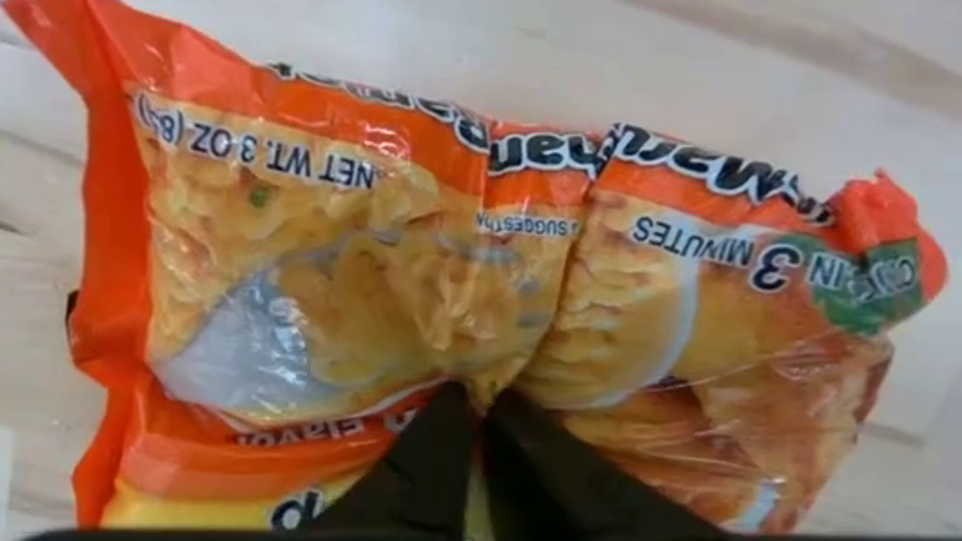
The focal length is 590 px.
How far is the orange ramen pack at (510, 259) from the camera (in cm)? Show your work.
True span ≈ 13.5 cm
Edge pixels: (86, 254), (944, 265)
Span in pixels = √((944 − 86)² + (265 − 254)²) = 858 px
Depth = focal length × true span ÷ span in pixels = 590 × 13.5 ÷ 858 = 9.3 cm
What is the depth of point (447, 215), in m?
0.090
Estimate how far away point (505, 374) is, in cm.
9.4
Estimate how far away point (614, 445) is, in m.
0.095
